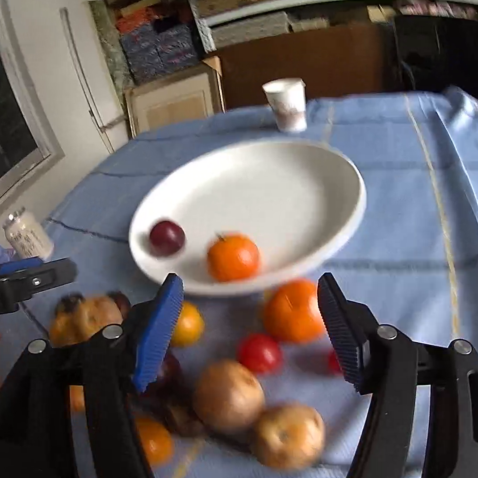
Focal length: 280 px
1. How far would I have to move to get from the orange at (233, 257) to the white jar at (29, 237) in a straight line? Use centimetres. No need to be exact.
~35 centimeters.
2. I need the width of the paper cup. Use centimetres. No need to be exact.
~6 centimeters.
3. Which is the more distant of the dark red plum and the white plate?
The white plate.
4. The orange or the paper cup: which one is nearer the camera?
The orange.
